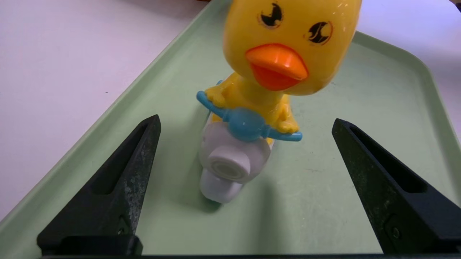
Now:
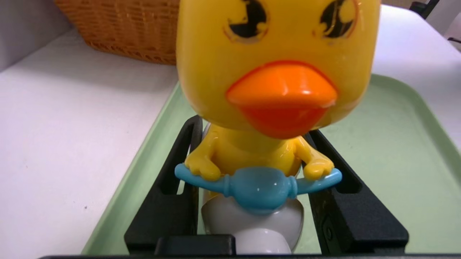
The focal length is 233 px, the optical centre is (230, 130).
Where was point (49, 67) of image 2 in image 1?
out of view
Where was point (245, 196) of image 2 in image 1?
moved
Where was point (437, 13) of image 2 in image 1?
out of view
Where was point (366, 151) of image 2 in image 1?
[362, 105]
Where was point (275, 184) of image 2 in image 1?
moved
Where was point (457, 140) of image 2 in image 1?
[453, 116]
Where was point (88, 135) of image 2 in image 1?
[113, 41]
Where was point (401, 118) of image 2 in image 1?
[405, 87]
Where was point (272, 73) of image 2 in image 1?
moved
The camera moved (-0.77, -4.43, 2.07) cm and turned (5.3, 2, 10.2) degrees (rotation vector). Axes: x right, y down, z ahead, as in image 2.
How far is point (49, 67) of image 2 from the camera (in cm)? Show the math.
Same point in image 1: out of view, so can't triangulate
Depth by eye ≈ 23.8 cm
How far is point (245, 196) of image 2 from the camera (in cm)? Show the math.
Same point in image 1: it moved, so can't triangulate
Depth by eye ≈ 8.6 cm
